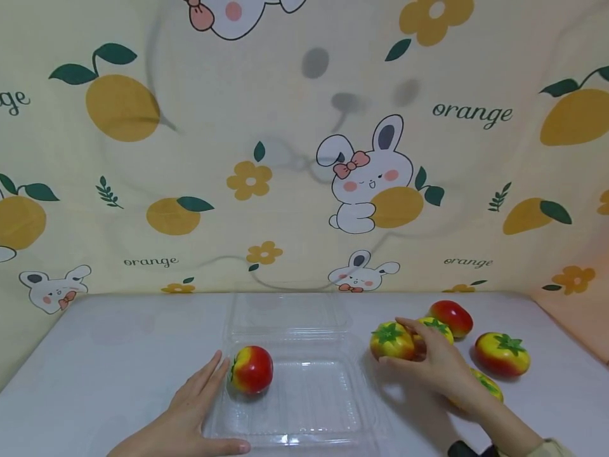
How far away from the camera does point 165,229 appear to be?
0.493 m

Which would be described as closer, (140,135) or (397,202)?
(140,135)

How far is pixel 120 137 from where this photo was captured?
375 millimetres

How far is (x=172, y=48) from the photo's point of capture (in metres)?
0.327

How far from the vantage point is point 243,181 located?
458 millimetres

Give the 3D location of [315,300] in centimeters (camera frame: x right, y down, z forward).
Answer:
(2.0, 16.7, 64.1)

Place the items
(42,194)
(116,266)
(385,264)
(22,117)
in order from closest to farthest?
(22,117), (42,194), (116,266), (385,264)

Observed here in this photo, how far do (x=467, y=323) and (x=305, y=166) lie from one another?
1.429 feet

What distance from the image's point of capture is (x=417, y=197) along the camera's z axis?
52.0 centimetres

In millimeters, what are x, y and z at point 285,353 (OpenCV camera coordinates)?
(-33, 241, 525)

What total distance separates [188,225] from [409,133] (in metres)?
0.375

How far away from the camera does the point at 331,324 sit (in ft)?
1.948

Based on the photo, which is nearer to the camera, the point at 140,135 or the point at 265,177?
the point at 140,135

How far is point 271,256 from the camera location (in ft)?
1.982

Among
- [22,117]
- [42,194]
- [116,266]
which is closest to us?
[22,117]

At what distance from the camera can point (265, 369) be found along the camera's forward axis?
1.476ft

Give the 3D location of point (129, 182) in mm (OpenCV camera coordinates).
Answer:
(-258, -76, 423)

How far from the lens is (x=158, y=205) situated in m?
0.460

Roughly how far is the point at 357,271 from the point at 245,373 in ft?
1.071

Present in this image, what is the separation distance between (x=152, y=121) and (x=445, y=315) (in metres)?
0.603

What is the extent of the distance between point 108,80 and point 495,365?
71.8cm

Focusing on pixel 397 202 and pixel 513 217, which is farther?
pixel 513 217

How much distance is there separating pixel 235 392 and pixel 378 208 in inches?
15.61
